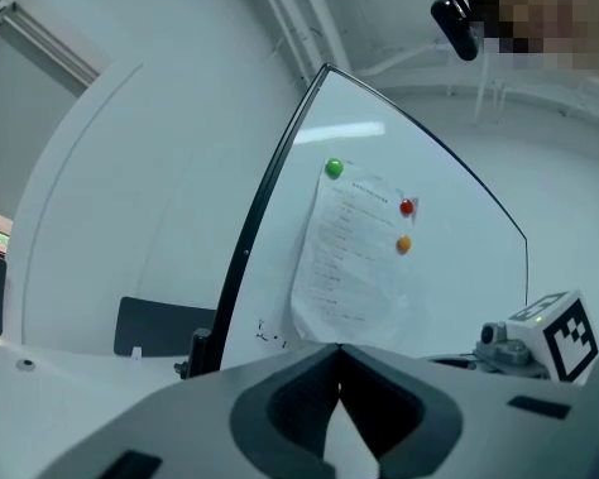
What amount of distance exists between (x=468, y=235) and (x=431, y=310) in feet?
0.831

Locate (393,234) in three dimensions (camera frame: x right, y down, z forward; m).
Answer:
(0.168, -0.010, 0.315)

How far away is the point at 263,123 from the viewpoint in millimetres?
1211

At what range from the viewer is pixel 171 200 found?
809mm

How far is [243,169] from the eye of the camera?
3.642 feet

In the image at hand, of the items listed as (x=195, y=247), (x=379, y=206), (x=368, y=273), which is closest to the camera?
(x=368, y=273)

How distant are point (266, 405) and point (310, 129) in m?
0.362

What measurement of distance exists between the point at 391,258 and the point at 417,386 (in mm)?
282

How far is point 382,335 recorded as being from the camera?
0.255m

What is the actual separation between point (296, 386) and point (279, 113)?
1.625 meters

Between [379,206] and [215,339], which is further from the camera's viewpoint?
[379,206]

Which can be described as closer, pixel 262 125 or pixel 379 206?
pixel 379 206

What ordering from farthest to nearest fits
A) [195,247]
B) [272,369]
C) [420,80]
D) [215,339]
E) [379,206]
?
[420,80], [195,247], [379,206], [215,339], [272,369]

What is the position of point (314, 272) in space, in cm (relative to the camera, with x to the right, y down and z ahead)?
(1.9, 4.4, 25.1)

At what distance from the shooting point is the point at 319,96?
0.335m

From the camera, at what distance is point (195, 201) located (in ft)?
2.944

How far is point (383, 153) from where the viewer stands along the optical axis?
0.345m

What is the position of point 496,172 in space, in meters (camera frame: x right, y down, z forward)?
(1.531, -0.577, 0.995)

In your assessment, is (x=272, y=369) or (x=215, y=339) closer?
(x=272, y=369)

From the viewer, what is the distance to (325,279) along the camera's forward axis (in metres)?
0.254

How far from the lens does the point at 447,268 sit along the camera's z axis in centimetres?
34.3

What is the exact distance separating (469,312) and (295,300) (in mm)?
464

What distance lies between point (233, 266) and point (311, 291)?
0.107 metres
